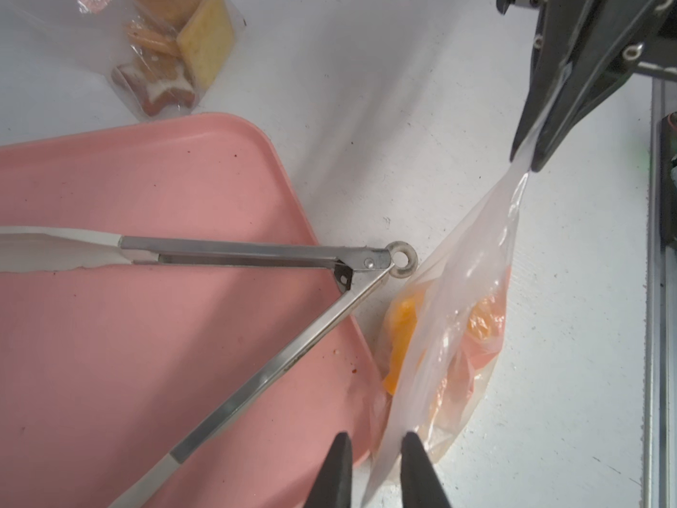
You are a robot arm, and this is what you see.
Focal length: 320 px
the pink tray at (46, 379) left/right of gripper = left
the pink tray at (46, 379) along-axis offset from the jaw tips (cm) = 4.7
